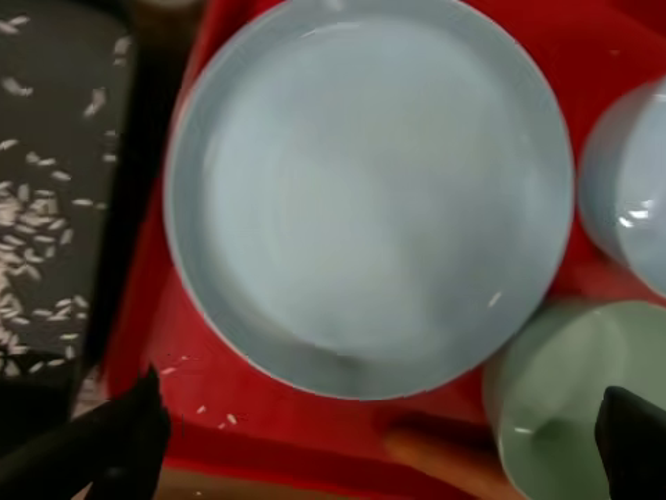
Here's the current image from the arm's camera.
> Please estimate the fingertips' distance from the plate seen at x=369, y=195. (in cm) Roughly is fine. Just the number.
14
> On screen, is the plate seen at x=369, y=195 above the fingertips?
yes
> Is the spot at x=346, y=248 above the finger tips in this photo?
yes
